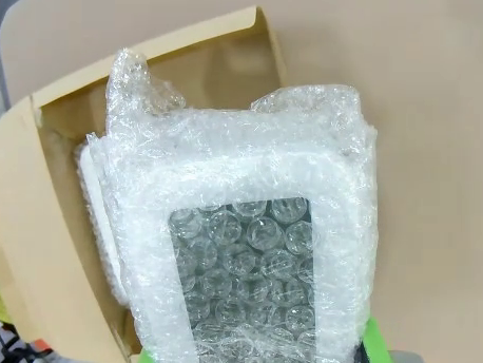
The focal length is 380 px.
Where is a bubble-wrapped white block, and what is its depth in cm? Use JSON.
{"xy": [166, 157], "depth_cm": 9.9}
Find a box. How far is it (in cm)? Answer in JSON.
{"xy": [18, 178], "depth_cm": 28.0}
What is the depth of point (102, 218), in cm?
28.6
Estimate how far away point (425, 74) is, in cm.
28.5
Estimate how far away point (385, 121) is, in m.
0.303
